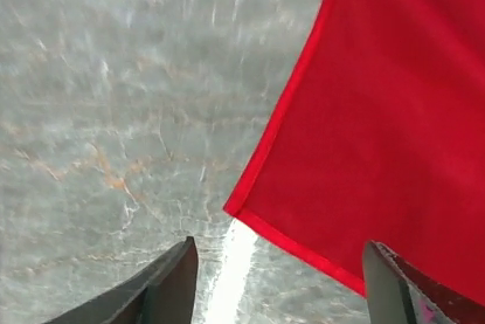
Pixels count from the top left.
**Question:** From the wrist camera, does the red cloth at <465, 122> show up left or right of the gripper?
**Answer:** right

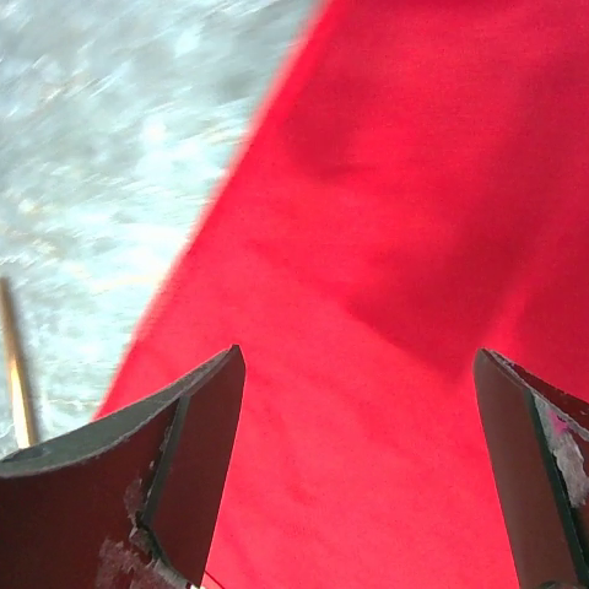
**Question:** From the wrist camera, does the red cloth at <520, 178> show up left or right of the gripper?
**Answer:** right

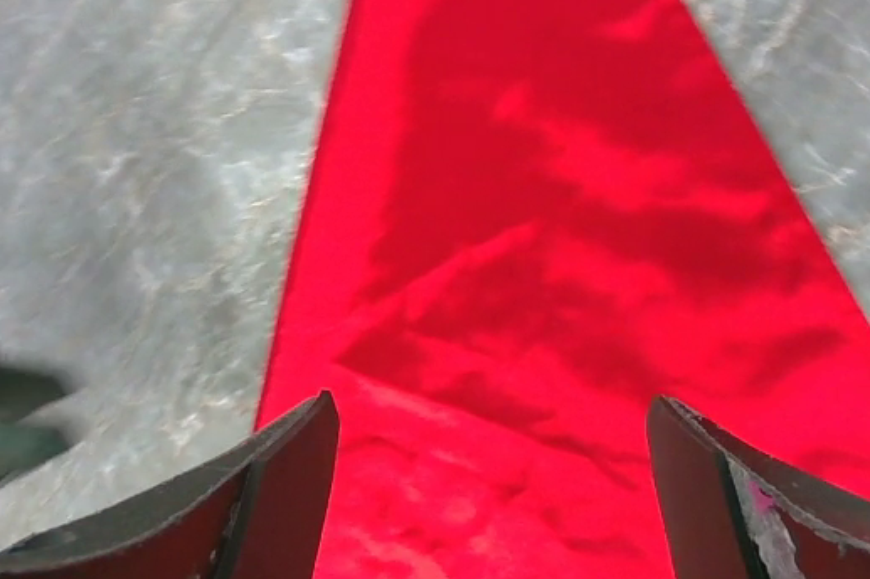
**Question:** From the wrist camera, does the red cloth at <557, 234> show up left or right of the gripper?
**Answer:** right

